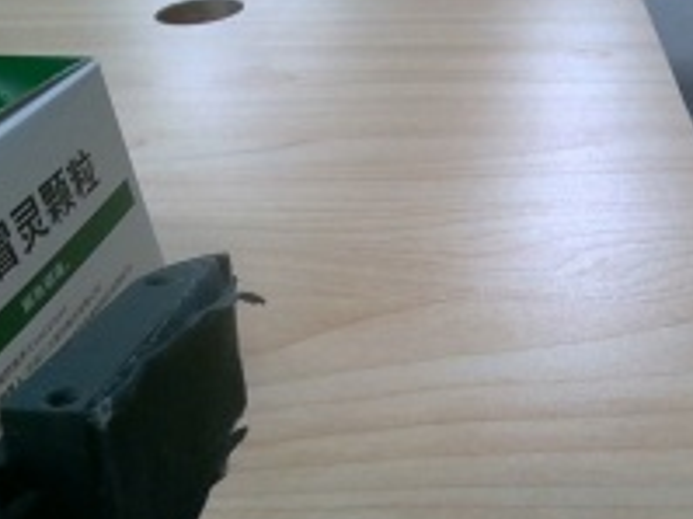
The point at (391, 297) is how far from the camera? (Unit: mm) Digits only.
212
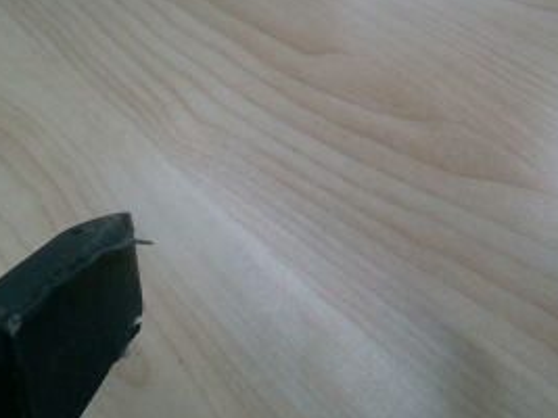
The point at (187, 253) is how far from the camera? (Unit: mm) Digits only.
135
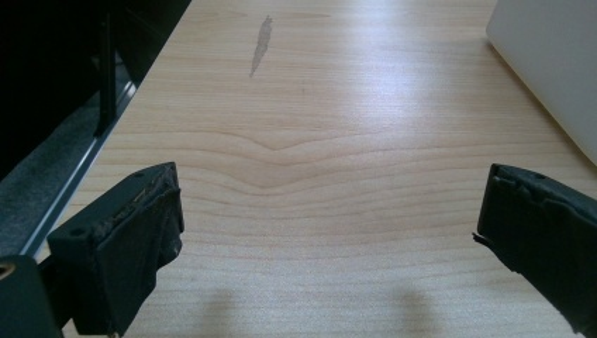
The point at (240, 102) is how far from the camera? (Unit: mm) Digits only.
187
